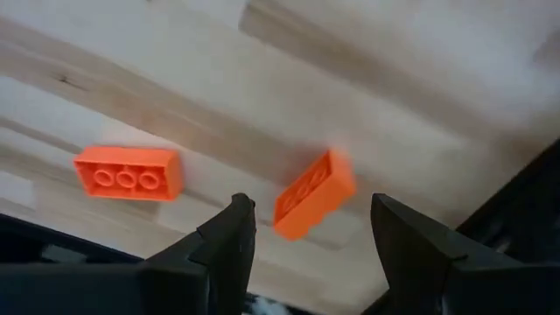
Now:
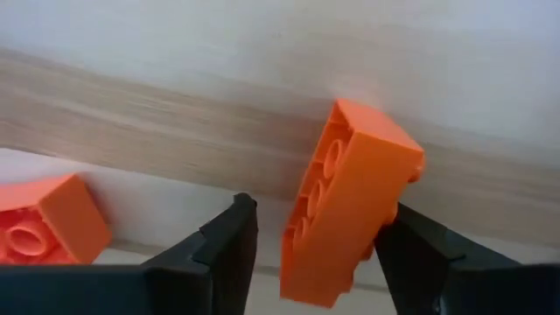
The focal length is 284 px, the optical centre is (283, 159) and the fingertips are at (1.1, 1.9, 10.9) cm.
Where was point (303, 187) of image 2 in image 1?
[296, 182]
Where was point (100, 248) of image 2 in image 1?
[178, 192]
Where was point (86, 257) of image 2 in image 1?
[171, 196]
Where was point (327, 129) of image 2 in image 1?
[319, 162]
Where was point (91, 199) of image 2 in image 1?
[178, 164]
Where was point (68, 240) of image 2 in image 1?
[170, 184]
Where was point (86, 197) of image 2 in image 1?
[178, 163]
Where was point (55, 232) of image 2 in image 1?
[167, 180]
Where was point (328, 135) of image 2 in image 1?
[318, 165]
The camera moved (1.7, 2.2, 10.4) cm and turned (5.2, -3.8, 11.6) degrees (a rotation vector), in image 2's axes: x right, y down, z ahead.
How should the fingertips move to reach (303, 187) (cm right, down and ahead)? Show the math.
Same point in image 1: (296, 182)
Lens distortion: small, but there's too little parallax to triangulate reliably
Depth ~ 10.6 cm
Right of the camera = (x - centre x) * depth / focal length = (303 - 283) * 10.6 / 284 = 0.7 cm
Down from the camera = (y - centre y) * depth / focal length = (187 - 159) * 10.6 / 284 = 1.0 cm
From the fingertips = (right, down, depth) - fingertips = (0.7, 1.0, 10.6) - (1.1, 1.9, 10.9) = (-0.4, -0.9, -0.3) cm
Is that point where the fingertips would close? yes
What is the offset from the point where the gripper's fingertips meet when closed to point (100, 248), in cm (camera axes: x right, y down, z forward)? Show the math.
Same point in image 1: (178, 192)
Lens distortion: small
With the camera's turn undone = (178, 192) rotated by (-5.2, 3.8, -11.6) degrees = (208, 236)
Parallax in x = 208 - 100 = 108 px
Pixels from centre = 208 - 283 = -75 px
Depth = (focal length * move right - pixels from centre * move ahead) / parallax = (284 * 1.7 - (-75) * 10.4) / 108 = (482.8 - (-780)) / 108 = 1262.8 / 108 = 11.7 cm
Right of the camera ~ -7.7 cm
Down from the camera ~ 3.7 cm
From the fingertips = (right, down, depth) - fingertips = (-7.7, 3.7, 11.7) - (1.1, 1.9, 10.9) = (-8.8, 1.8, 0.8) cm
Is that point where the fingertips would close? no
